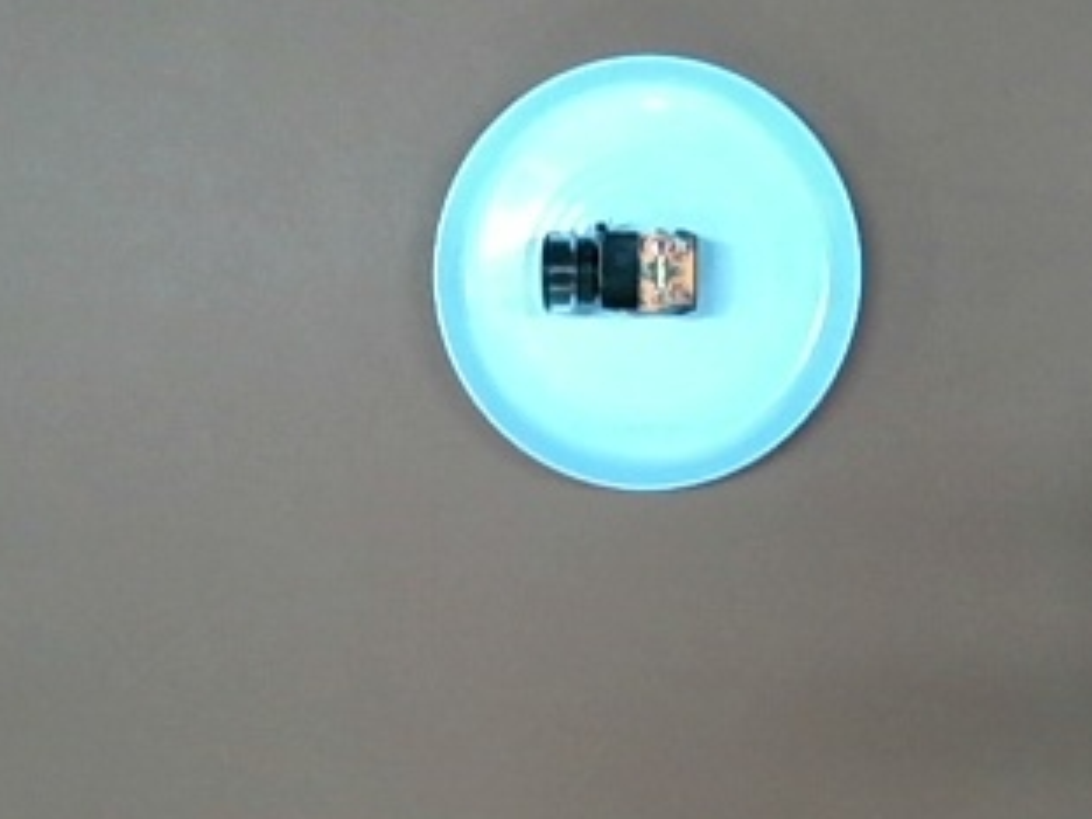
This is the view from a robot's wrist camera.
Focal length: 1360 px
As the crow flies, the blue plate at (747,400) to the orange switch at (621,274) is eighty millimetres.
Seen from the camera, the blue plate at (747,400) lies at a depth of six hundred five millimetres.
From the viewpoint of this photo, the orange switch at (621,274) is five hundred seventy-seven millimetres away.
The blue plate at (747,400) measures one hundred eighty-seven millimetres across.
